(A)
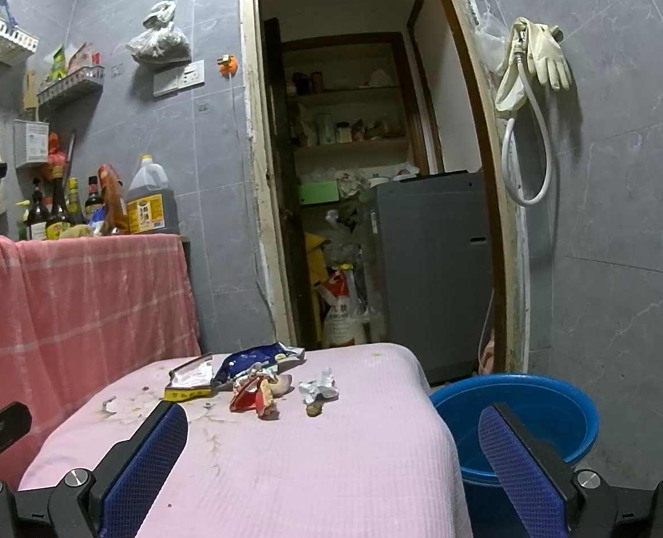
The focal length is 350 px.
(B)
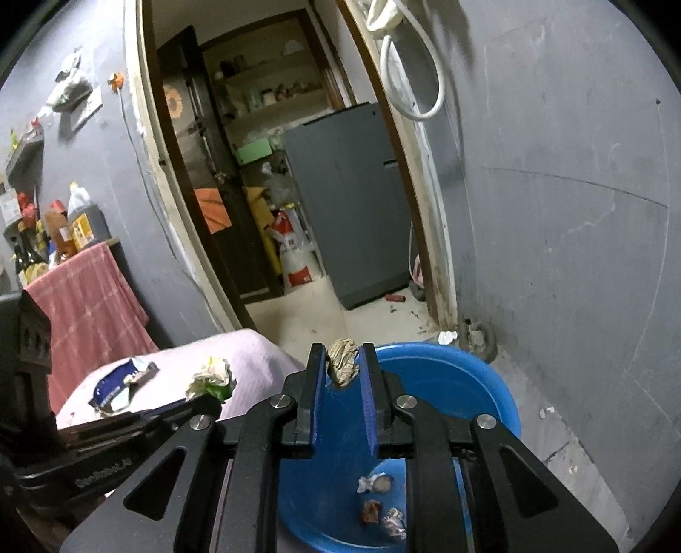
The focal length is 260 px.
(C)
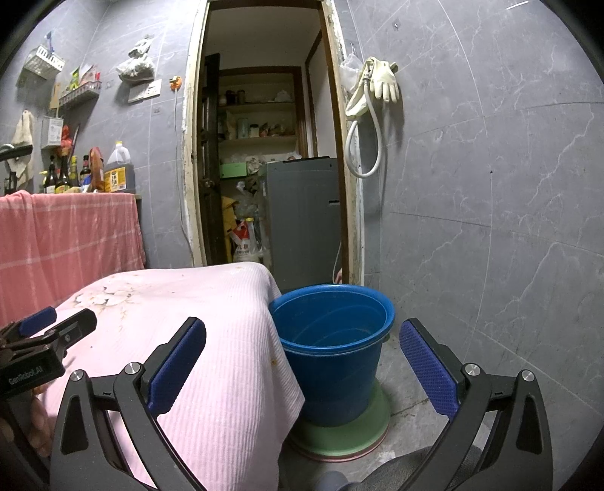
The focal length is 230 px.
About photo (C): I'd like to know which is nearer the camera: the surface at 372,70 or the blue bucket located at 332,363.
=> blue bucket located at 332,363
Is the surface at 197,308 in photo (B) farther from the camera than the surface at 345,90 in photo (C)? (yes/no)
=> no
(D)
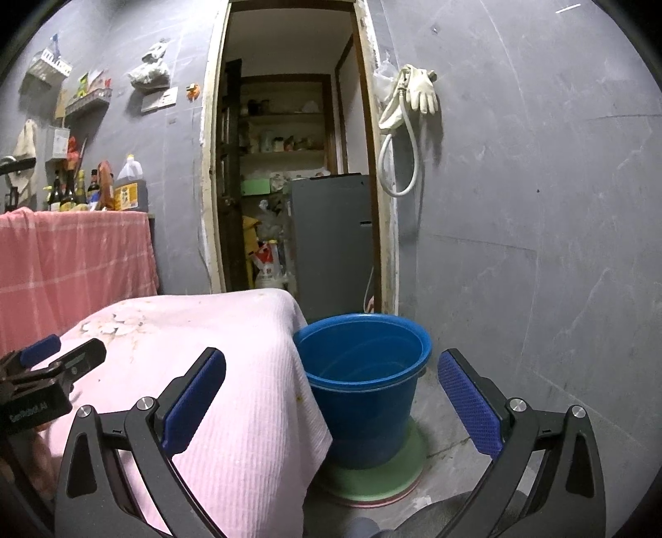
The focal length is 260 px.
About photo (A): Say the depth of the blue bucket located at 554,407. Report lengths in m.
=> 0.442
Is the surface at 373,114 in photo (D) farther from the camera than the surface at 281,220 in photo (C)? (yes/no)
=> no
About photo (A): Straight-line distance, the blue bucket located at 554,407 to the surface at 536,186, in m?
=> 0.706
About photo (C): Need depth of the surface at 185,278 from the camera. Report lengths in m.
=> 0.449
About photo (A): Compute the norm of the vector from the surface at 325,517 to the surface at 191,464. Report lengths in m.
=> 0.127
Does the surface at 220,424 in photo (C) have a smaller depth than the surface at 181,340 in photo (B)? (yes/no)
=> yes
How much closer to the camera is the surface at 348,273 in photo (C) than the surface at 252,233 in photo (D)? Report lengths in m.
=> 0.678
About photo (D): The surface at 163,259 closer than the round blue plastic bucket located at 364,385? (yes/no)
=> no
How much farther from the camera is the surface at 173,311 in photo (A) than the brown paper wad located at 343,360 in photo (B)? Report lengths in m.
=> 0.646
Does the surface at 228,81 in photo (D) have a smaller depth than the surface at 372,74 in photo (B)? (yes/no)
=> no
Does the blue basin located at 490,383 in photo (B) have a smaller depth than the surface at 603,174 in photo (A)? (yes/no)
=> yes
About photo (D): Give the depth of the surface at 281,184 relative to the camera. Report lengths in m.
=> 2.005
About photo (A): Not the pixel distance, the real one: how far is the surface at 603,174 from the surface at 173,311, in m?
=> 1.086
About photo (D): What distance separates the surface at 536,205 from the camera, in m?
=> 0.432
